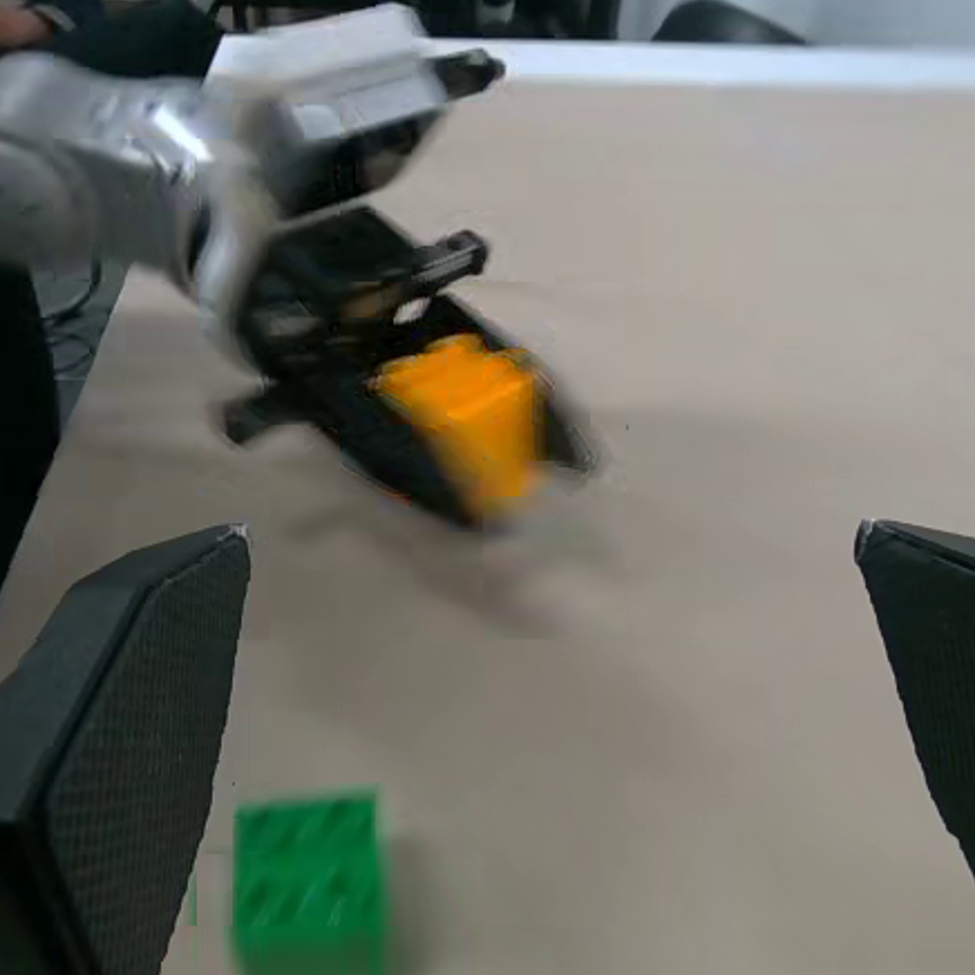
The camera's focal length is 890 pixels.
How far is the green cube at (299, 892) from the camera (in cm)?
17.3
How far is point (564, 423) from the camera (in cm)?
27.4
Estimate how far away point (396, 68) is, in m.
0.25
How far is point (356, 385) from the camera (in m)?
0.26
